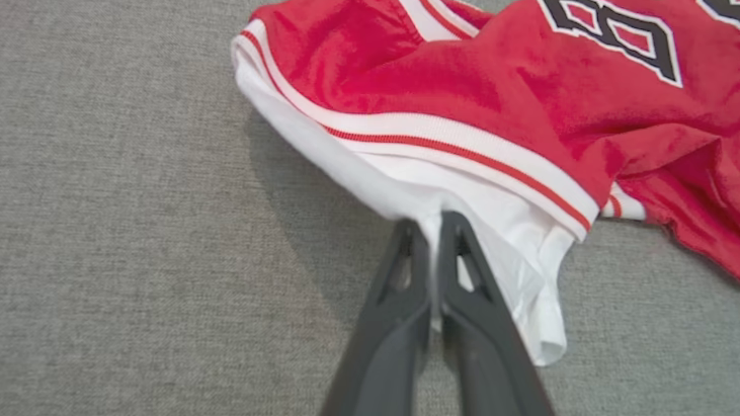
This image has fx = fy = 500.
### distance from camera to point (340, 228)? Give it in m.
around 0.185 m

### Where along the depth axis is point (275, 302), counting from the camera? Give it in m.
around 0.173 m

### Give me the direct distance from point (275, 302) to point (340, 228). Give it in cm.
around 3.4 cm

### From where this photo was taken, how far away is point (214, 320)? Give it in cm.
around 16.9 cm

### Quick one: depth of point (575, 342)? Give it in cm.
around 18.1 cm

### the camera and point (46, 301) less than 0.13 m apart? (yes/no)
no

